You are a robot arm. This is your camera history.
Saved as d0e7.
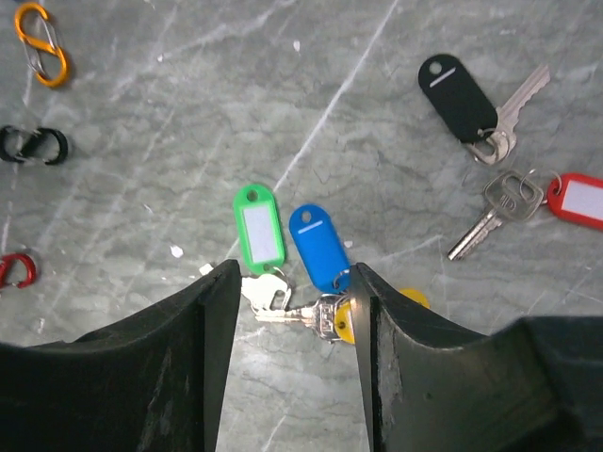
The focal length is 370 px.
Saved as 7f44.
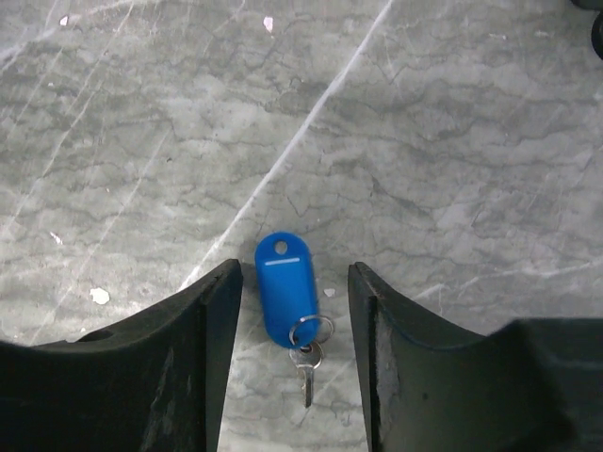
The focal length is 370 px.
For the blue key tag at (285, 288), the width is 2.3 centimetres.
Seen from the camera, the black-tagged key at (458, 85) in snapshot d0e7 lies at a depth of 17.9 centimetres.
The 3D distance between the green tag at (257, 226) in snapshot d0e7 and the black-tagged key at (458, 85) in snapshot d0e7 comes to 12.3 centimetres.
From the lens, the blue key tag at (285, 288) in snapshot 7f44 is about 14.9 centimetres away.
